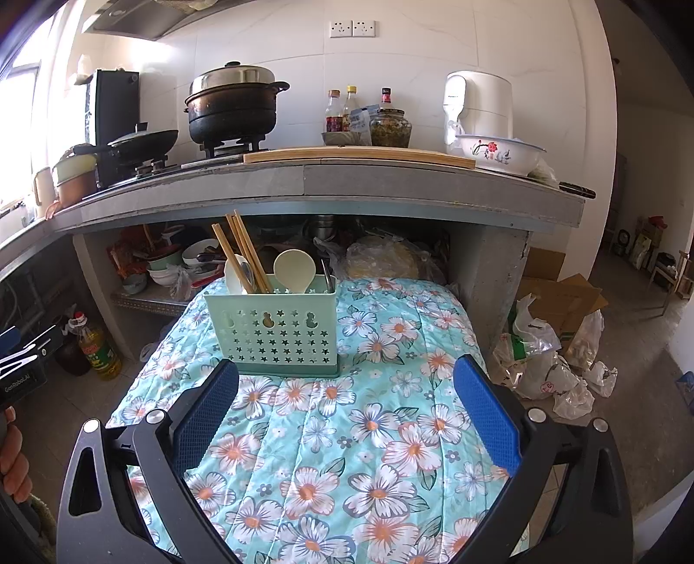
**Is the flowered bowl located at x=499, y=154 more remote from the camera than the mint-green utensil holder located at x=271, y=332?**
yes

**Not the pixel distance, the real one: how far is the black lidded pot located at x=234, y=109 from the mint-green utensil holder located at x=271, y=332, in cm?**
59.2 centimetres

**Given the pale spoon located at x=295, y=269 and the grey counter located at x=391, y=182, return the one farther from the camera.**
the grey counter

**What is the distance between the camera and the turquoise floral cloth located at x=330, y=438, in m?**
0.295 metres

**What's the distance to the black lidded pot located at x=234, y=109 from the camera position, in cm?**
54.4 centimetres

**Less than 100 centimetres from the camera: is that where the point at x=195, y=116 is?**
yes

